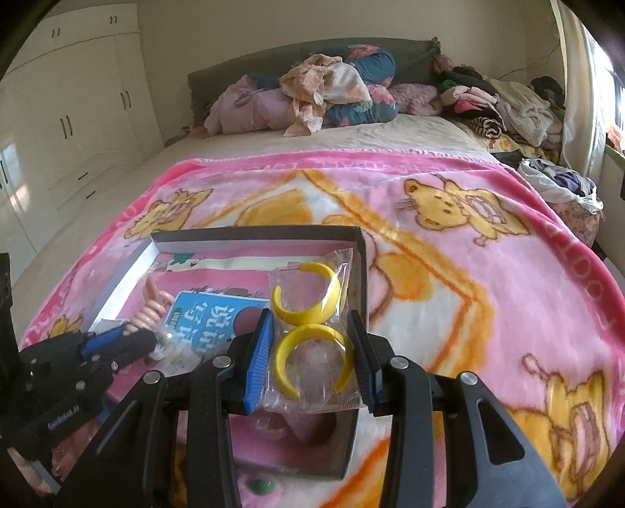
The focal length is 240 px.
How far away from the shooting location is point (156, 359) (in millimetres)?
168

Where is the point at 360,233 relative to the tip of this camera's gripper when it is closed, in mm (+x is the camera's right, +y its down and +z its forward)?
(49, -60, 106)

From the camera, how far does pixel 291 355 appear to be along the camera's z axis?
0.347 feet

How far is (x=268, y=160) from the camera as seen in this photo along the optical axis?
0.56 m

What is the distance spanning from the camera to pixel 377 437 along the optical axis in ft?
0.41

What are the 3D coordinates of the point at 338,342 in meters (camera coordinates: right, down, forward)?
(0.013, 0.038, 0.101)

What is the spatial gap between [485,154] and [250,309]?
31.92 inches

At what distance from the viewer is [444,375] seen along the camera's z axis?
0.475ft

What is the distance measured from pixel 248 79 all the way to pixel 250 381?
2008 millimetres

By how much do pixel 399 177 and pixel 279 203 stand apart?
0.743 feet

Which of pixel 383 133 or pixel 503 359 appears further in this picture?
pixel 383 133

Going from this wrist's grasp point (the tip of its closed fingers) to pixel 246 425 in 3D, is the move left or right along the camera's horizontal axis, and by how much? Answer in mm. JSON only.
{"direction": "left", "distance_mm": 42}

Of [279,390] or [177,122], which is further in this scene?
[177,122]

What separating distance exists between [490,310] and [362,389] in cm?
18.3

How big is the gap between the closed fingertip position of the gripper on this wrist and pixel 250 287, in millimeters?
133

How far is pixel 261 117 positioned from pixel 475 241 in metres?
1.10

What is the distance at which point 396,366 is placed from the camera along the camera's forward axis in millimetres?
74

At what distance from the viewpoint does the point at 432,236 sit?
0.902 ft

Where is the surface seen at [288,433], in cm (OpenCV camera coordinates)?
(-1.3, 10.9, 11.8)

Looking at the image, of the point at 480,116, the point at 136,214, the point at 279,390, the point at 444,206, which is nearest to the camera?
the point at 279,390

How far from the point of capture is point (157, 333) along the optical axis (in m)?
0.17

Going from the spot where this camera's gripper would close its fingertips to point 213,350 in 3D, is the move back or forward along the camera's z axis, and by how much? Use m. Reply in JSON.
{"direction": "forward", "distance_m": 0.059}

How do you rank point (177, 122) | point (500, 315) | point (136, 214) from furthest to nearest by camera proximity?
point (177, 122)
point (136, 214)
point (500, 315)

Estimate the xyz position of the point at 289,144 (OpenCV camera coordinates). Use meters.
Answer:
(-0.070, -0.380, 0.751)

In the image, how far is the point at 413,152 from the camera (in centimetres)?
52.8

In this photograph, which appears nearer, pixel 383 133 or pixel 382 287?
pixel 382 287

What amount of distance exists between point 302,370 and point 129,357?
11.3cm
